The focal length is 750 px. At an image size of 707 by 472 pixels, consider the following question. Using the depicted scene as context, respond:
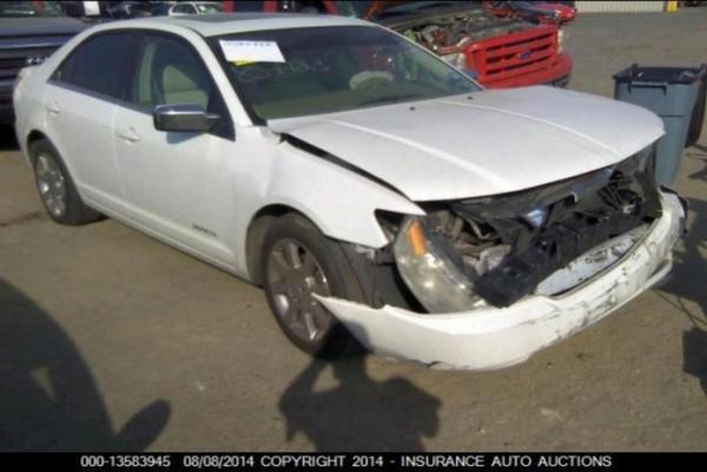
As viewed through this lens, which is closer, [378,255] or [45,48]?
[378,255]

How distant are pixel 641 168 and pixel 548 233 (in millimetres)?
836

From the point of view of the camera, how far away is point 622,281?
3262mm

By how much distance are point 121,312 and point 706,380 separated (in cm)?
300

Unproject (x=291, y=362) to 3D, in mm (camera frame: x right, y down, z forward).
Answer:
(-294, 601, 3564)

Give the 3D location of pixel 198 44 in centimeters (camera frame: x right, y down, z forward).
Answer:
(-84, -104, 406)

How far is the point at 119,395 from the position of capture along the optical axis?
3.36m

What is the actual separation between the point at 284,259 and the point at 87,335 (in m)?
1.22

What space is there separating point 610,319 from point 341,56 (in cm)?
206

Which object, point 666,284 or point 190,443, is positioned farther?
point 666,284

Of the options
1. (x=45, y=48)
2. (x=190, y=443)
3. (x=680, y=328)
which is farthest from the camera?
(x=45, y=48)

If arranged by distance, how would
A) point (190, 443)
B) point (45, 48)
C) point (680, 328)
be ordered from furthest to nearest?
point (45, 48), point (680, 328), point (190, 443)

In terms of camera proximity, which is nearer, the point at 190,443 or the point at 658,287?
the point at 190,443

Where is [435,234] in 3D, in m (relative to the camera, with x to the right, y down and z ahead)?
(0.33, -0.01, 3.06)

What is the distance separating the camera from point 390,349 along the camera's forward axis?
309cm

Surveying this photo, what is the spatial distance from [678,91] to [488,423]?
3.55 m

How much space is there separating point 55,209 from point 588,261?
407 cm

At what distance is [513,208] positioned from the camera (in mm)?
3074

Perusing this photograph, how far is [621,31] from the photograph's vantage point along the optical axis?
22.8 metres

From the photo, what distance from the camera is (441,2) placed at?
349 inches

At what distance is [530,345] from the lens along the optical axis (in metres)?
2.96

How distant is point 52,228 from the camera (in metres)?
5.73

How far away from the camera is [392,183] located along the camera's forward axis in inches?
117
